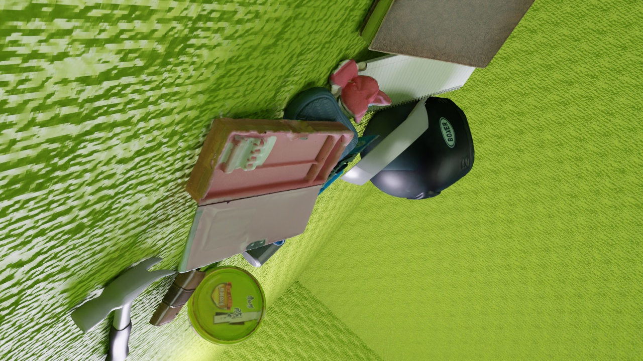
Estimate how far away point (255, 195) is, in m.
0.53
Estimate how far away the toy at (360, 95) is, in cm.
64.8
